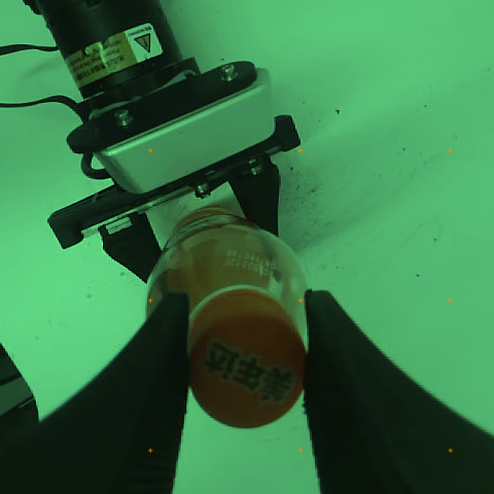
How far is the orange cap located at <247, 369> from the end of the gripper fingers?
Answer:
1 cm.
